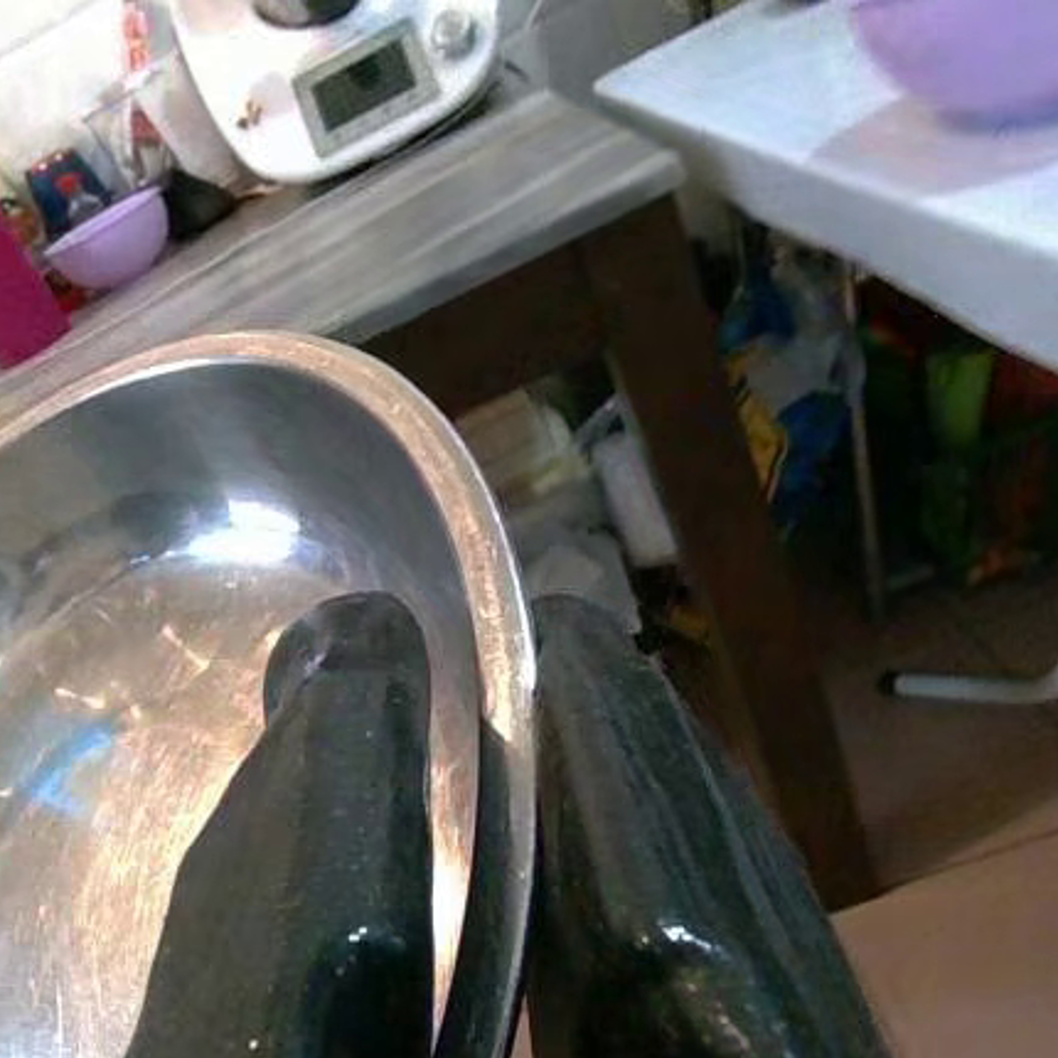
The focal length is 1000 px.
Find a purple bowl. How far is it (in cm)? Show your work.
Location: (109, 247)
Endpoints: (65, 275), (165, 218)
Size in the image = √((165 − 65)² + (275 − 218)²) = 115 px
Physical size ≈ 11.8 cm
Depth = focal length × physical size ÷ size in the image = 1000 × 11.8 ÷ 115 = 102.6 cm
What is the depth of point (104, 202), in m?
1.115
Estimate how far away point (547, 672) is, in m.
0.083
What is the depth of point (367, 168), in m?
0.900
